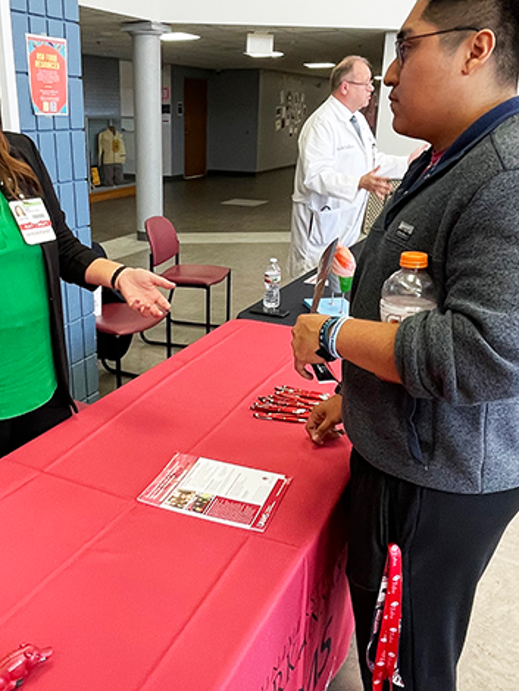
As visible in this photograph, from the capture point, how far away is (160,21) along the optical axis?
697 centimetres

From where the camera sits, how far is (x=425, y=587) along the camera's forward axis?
1.08 metres

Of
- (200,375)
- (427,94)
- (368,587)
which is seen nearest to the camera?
(427,94)

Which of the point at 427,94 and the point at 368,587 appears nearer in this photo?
the point at 427,94

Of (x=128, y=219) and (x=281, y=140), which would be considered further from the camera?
(x=281, y=140)

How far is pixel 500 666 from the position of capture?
190cm

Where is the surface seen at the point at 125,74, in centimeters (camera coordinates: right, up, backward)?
(-248, 499, -1183)

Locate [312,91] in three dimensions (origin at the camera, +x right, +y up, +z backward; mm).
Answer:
(1379, 6848, -17854)

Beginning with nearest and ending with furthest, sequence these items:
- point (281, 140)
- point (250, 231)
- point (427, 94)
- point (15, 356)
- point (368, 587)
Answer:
point (427, 94)
point (368, 587)
point (15, 356)
point (250, 231)
point (281, 140)

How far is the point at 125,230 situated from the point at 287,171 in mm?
9120

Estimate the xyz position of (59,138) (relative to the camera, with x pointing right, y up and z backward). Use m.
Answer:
(-0.85, 0.88, -2.70)

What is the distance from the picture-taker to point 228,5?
6.91 m

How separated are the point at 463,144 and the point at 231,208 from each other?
9720 millimetres

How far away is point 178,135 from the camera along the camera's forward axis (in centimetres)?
1391

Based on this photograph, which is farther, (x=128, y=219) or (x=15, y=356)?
(x=128, y=219)

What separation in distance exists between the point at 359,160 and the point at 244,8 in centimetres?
429

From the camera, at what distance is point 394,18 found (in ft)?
23.3

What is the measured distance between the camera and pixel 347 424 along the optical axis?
1.14m

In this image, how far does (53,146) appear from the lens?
2.68m

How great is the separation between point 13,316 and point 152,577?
750 mm

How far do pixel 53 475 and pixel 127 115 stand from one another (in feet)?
39.1

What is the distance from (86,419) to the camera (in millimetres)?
1537

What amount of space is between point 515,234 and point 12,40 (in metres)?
2.25
